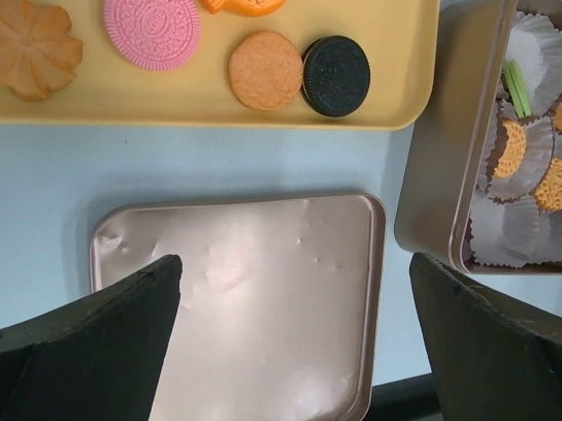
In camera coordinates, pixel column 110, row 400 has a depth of 0.10 metres.
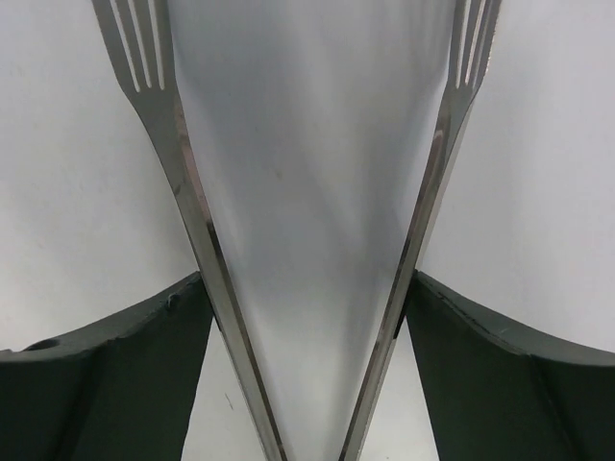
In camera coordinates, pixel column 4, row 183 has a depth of 0.14 metres.
